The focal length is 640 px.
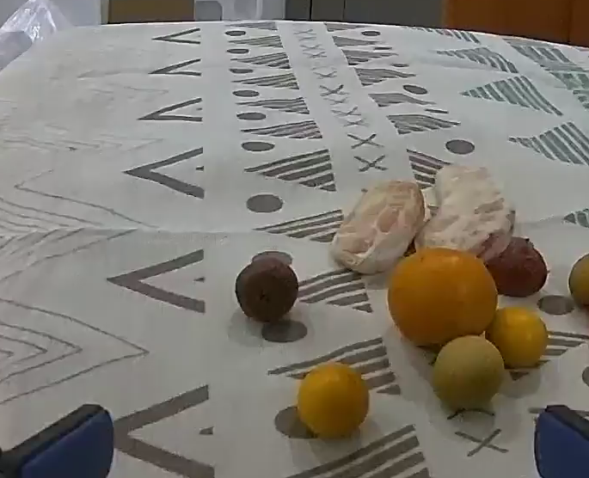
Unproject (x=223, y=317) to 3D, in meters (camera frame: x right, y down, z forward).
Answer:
(-0.030, 0.033, 0.264)

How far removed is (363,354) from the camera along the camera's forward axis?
24.9 cm

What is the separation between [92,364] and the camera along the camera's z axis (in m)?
0.234

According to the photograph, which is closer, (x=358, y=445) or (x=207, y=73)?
(x=358, y=445)

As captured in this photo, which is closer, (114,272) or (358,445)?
(358,445)

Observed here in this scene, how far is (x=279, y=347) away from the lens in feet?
0.823

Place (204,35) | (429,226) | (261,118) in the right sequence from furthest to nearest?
(204,35) > (261,118) > (429,226)

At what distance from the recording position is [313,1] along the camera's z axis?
1739 millimetres

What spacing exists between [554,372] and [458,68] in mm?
332

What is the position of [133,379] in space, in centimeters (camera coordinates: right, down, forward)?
(-6.0, 5.2, 23.0)

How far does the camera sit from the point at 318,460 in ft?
0.679

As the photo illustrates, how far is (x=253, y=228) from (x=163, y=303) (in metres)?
0.069

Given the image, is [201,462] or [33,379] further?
[33,379]

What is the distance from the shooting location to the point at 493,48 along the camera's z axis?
1.866 ft

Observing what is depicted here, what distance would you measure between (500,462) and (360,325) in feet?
0.276

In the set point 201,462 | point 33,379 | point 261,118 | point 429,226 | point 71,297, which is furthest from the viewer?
point 261,118

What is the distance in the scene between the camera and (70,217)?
31.3 centimetres

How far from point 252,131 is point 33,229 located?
0.149m

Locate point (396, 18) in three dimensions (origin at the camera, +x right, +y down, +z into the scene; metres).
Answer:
(0.292, -0.644, 1.774)

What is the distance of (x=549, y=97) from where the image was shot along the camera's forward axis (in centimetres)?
47.7

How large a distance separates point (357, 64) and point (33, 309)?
1.106ft

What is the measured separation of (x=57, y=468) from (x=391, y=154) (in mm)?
297

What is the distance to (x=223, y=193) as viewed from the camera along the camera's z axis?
33.8 cm
